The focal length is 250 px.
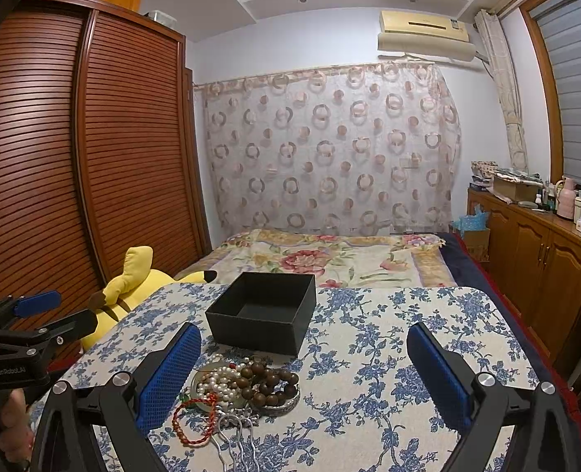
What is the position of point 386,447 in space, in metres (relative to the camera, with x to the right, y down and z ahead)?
(0.087, 0.195, 0.161)

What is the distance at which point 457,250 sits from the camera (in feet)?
3.79

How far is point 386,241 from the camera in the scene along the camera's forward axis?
1.41 metres

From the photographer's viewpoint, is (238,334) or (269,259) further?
(269,259)

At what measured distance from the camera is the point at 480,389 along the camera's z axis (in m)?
0.05

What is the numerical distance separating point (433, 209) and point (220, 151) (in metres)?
2.04

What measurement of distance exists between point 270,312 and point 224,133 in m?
2.23

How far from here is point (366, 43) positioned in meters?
1.72

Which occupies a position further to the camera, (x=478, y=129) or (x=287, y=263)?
(x=478, y=129)

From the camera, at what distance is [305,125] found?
207.6cm

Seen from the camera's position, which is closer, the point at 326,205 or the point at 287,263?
the point at 287,263

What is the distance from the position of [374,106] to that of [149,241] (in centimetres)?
195.3

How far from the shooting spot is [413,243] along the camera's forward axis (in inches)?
52.51

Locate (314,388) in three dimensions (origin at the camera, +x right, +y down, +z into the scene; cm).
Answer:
(2.6, 17.3, 25.1)

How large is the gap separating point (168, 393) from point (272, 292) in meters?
0.35

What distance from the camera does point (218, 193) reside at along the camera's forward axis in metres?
2.44

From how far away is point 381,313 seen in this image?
0.37 m

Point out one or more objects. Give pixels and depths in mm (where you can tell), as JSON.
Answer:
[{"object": "cluttered wooden cabinet", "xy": [553, 249]}, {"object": "table", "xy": [388, 410], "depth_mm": 203}]
